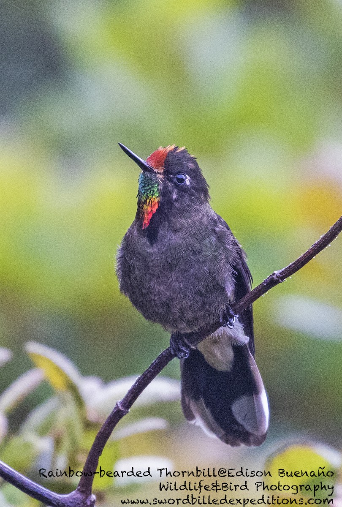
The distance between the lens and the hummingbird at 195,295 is 28 centimetres.
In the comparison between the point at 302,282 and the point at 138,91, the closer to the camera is the point at 302,282.
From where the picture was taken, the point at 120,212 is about 38 centimetres away.
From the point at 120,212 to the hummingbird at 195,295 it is 10 centimetres.
